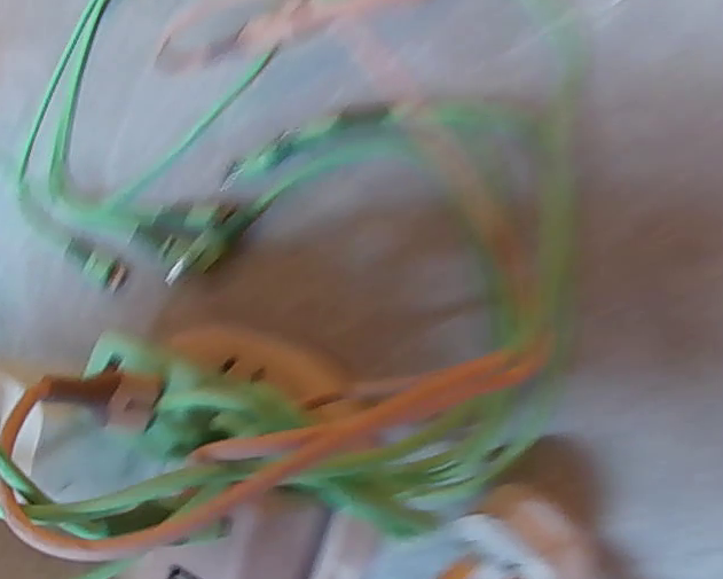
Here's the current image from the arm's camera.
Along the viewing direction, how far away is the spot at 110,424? ~17.4 cm
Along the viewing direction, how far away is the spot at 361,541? ~21.3 cm
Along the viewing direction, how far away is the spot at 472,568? ~19.8 cm
